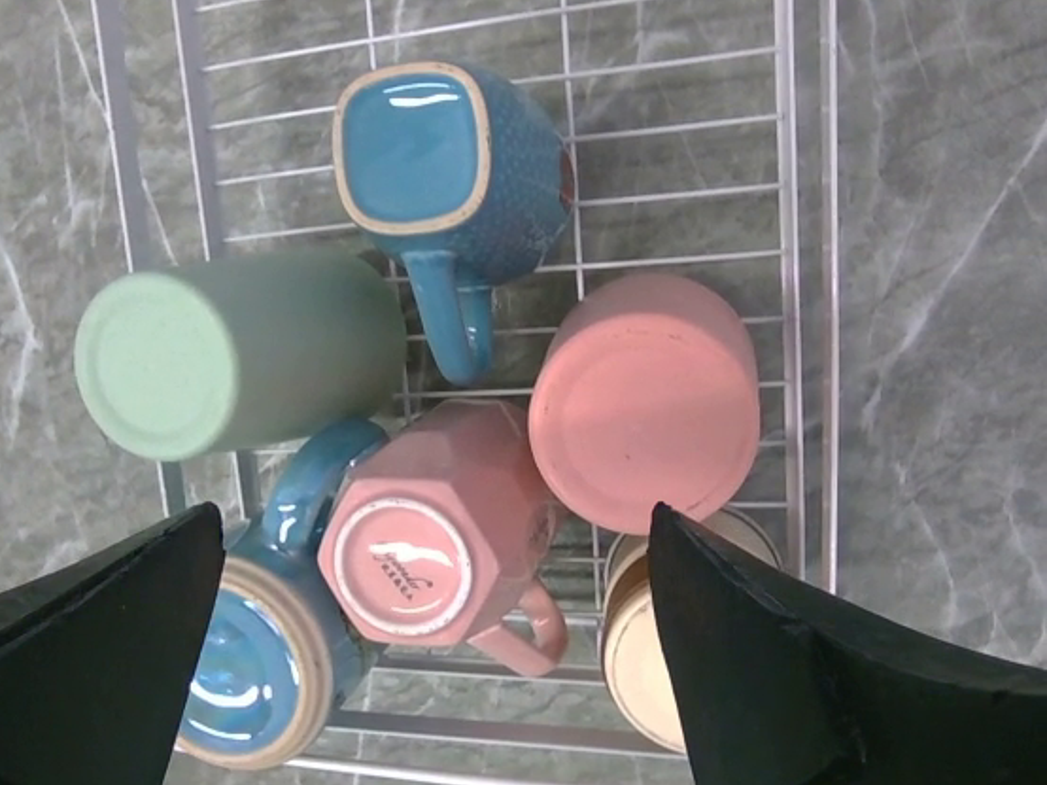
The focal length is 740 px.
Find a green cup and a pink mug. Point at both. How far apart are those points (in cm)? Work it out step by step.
Green cup: at (235, 352), depth ~ 22.5 cm
Pink mug: at (445, 521), depth ~ 23.5 cm
Gap in the image plane ~ 8.2 cm
Depth gap = 23.5 - 22.5 = 1.0 cm
Total distance = sqrt(gap in the image plane**2 + depth gap**2) = sqrt(8.2**2 + 1.0**2) = 8.3 cm
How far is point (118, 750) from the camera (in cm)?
10.7
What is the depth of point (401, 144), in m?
0.224
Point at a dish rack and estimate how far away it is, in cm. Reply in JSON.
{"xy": [562, 21], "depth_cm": 34.4}
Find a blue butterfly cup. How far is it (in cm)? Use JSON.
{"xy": [452, 163], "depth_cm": 22.2}
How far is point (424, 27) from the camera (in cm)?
36.1
